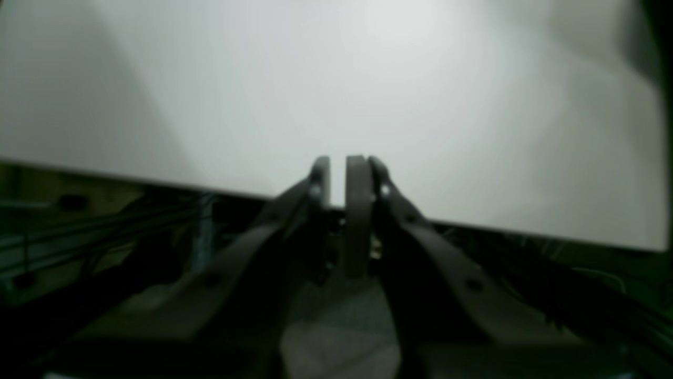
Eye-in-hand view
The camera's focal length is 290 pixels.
**Question:** For this photo, is pixel (x=137, y=121) or pixel (x=373, y=291) closer to the camera?
**Answer:** Pixel (x=137, y=121).

**Question:** Can you estimate how far pixel (x=367, y=310) is from pixel (x=284, y=130)?
**Answer:** About 84.9 centimeters.

**Question:** please estimate depth for pixel (x=367, y=310)
**Answer:** About 89.0 centimeters.

**Question:** From where this photo was taken, how far away is pixel (x=360, y=129)?
**Answer:** About 14.4 centimeters.

